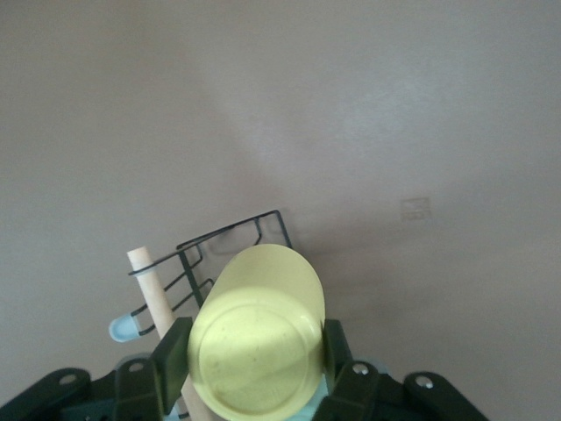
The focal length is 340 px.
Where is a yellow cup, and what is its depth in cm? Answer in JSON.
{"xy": [256, 338], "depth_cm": 13.1}
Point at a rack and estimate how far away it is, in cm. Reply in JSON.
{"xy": [223, 251], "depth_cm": 39.7}
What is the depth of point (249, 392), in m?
0.132
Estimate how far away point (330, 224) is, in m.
0.372
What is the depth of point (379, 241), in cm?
36.4
